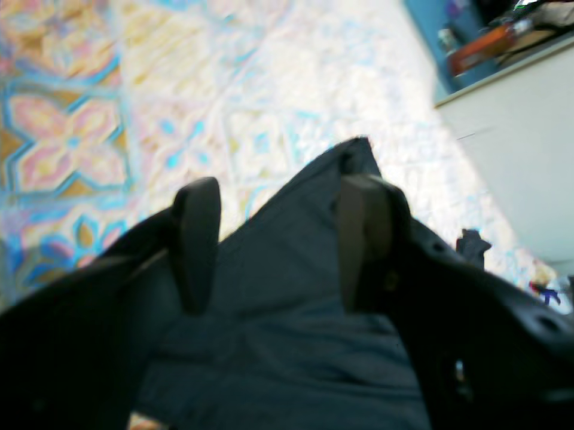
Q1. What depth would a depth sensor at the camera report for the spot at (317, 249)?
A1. around 37.4 centimeters

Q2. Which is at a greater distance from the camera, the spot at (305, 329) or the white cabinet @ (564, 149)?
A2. the white cabinet @ (564, 149)

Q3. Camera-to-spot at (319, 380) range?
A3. around 33.6 centimeters

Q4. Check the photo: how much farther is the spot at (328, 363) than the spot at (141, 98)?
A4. around 6.6 centimeters

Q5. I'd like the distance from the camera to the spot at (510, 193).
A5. around 84.5 centimeters

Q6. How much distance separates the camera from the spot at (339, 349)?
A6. around 35.7 centimeters

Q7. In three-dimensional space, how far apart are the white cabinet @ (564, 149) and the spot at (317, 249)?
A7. around 70.1 centimeters

